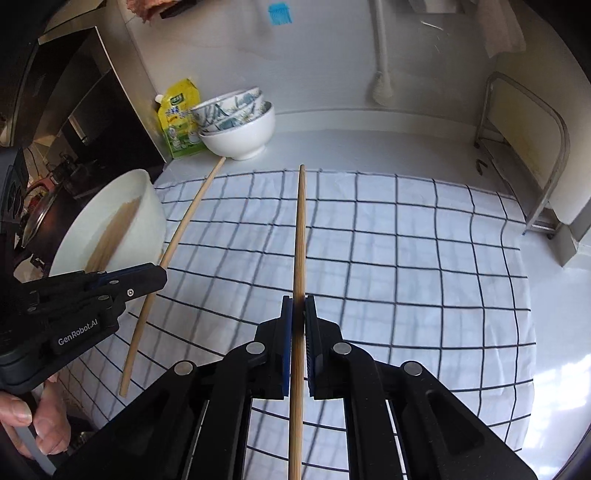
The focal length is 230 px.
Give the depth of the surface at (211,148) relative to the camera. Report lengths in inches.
13.2
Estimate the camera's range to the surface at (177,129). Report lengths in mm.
404
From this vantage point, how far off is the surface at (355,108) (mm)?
339
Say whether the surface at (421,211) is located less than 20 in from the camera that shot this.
yes
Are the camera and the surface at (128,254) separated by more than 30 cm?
no
